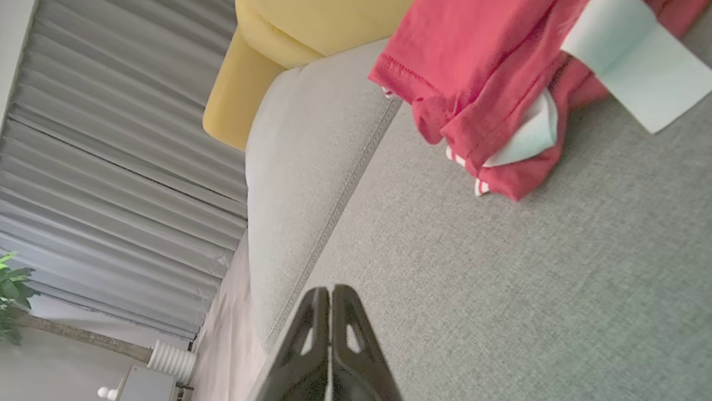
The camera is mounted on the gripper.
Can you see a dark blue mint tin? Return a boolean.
False
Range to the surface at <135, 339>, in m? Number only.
3.57
